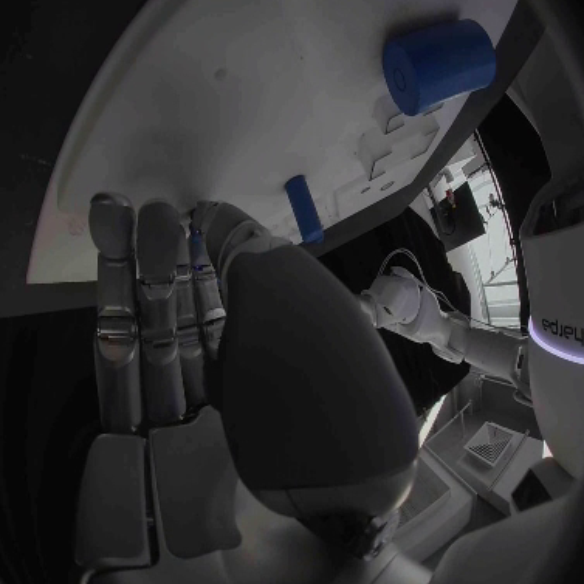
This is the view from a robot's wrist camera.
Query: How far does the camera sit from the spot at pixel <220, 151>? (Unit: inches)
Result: 3.4
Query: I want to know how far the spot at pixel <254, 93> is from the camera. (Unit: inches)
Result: 2.7
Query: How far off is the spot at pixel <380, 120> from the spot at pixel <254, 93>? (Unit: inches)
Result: 3.9
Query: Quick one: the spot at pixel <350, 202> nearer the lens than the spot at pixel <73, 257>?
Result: no
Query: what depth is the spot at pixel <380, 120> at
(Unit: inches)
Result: 4.8
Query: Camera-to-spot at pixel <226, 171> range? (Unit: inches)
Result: 4.0
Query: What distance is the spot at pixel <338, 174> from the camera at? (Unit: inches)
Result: 7.5
